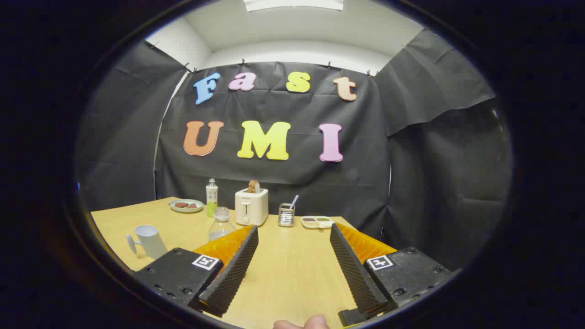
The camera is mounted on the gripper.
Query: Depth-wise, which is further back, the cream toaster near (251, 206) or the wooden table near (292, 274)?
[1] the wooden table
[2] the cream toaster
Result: 2
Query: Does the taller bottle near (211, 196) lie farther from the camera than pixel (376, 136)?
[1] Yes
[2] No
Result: 2
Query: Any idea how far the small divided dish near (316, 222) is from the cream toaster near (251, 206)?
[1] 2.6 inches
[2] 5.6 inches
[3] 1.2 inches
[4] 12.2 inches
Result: 4
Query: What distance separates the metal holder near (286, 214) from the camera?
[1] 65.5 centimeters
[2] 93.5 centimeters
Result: 1
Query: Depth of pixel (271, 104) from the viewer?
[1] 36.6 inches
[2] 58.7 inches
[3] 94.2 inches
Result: 1
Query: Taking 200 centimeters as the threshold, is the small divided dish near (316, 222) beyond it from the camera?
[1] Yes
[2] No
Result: 2
